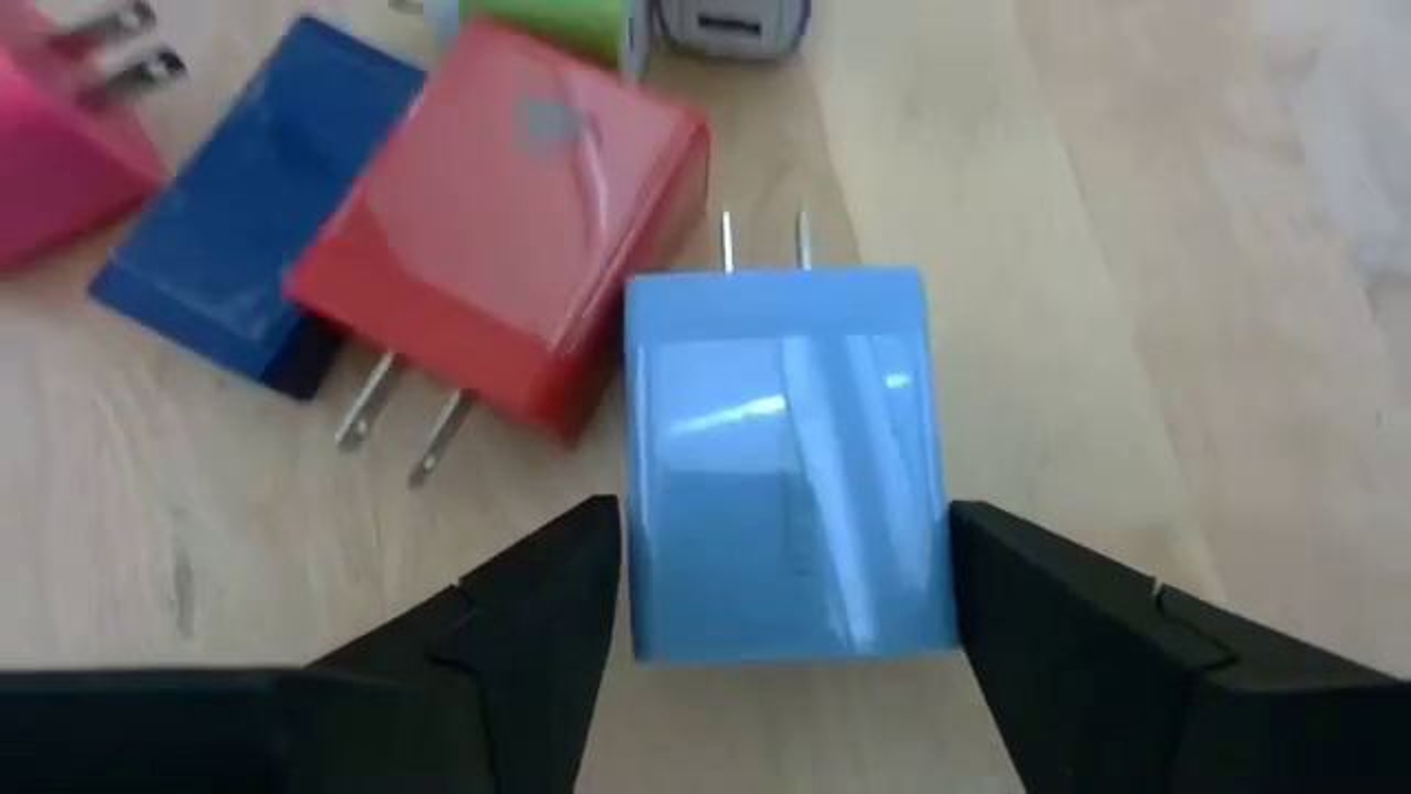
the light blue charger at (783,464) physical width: 4.3 cm
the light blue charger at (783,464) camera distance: 9.7 cm
